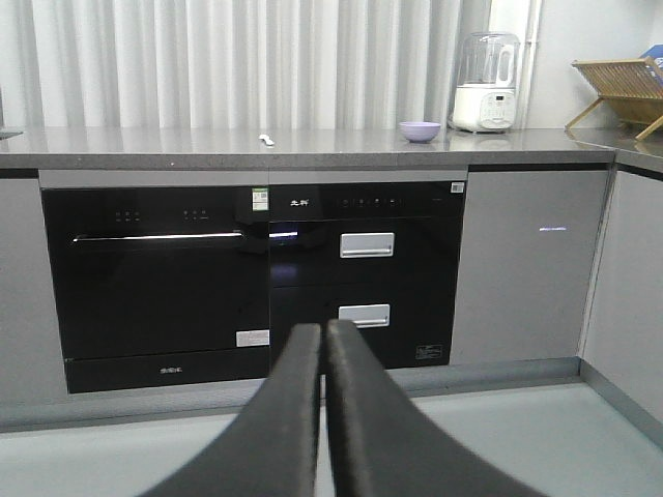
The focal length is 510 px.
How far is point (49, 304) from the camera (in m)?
1.395
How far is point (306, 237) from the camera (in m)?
1.473
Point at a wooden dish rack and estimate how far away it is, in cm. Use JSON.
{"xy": [625, 91], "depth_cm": 192.2}
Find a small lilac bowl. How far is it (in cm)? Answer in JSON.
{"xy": [421, 129], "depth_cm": 158.5}
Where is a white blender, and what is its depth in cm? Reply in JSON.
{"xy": [485, 83], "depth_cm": 192.8}
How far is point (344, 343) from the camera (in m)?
0.104
